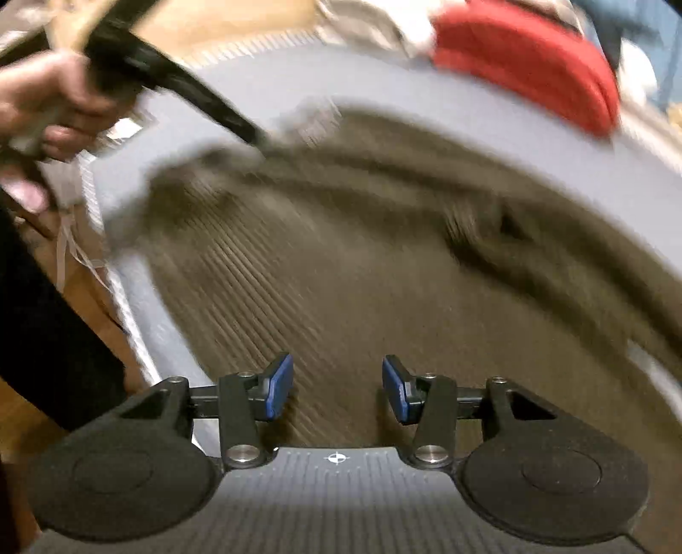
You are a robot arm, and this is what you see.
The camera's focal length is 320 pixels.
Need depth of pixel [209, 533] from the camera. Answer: 4.0 centimeters
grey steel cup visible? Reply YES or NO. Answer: NO
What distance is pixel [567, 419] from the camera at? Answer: 6.4 centimeters
